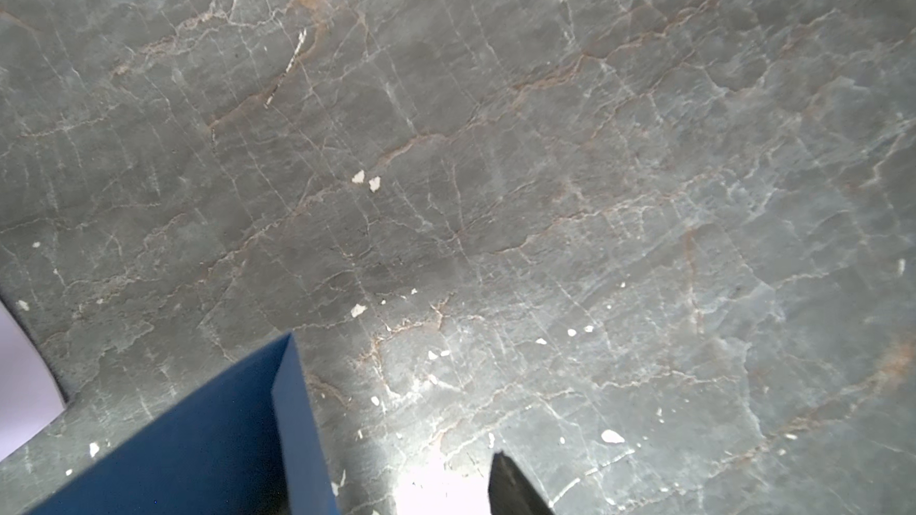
hmm, the purple sheet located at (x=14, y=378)... left of my hand or right?
[A] left [B] right
Answer: [A]
Measured only along the gripper's pointing direction, how far away from the fingertips is the purple sheet?
[A] 9 cm [B] 6 cm
Answer: [B]
